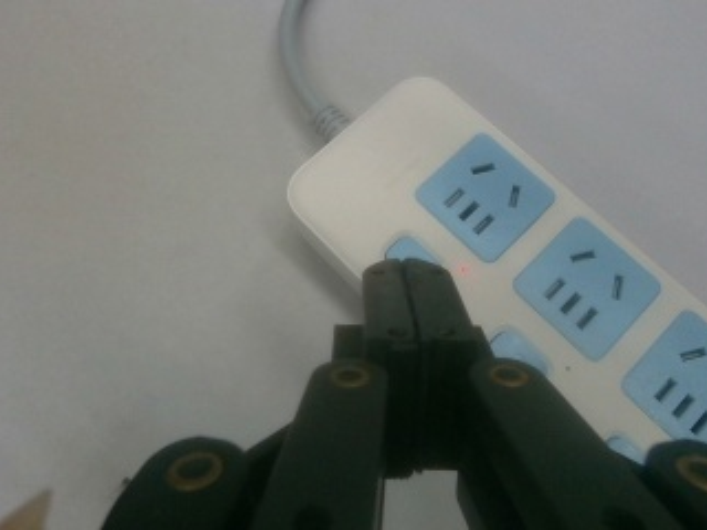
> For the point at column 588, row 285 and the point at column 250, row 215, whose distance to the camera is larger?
The point at column 250, row 215.
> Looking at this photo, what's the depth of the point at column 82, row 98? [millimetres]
202 millimeters.
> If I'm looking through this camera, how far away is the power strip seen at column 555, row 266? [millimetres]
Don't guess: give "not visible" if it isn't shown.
148 millimeters.
